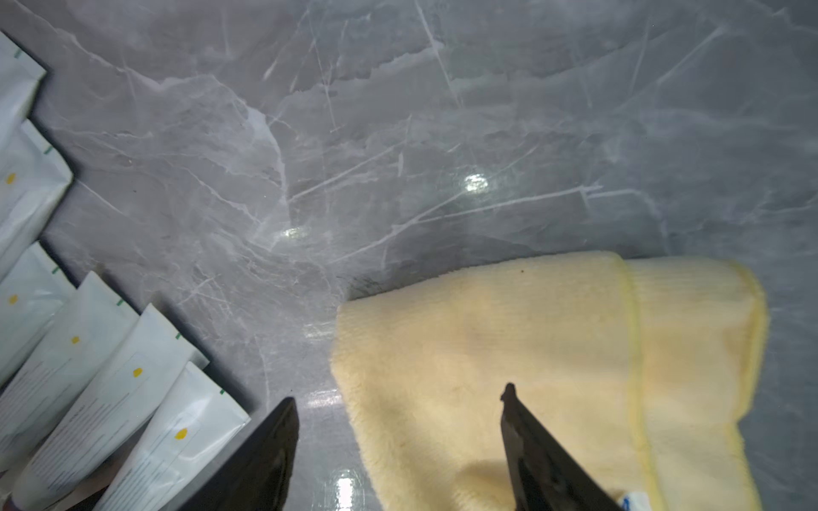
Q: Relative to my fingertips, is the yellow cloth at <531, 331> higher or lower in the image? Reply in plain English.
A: The yellow cloth at <531, 331> is higher in the image.
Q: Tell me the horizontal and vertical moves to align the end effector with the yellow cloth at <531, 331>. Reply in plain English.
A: Needs 2.1 inches right and 0.2 inches up to point at the yellow cloth at <531, 331>.
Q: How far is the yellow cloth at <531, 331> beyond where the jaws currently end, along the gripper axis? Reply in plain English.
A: It's 1.3 inches.
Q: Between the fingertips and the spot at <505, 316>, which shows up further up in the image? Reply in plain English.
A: The spot at <505, 316> is further up in the image.
